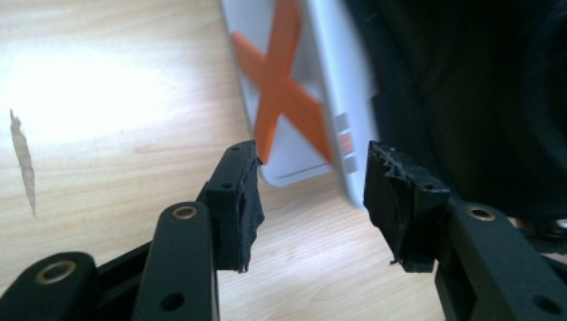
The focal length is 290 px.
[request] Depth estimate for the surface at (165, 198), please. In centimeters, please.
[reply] around 29.6 centimeters
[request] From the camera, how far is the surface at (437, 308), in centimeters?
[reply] around 45.7 centimeters
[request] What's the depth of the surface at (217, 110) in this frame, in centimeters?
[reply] around 31.3 centimeters
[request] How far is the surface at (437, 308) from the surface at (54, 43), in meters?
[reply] around 0.600 meters
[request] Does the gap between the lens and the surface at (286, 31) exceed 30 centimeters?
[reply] no
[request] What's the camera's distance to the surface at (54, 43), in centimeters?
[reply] around 26.0 centimeters
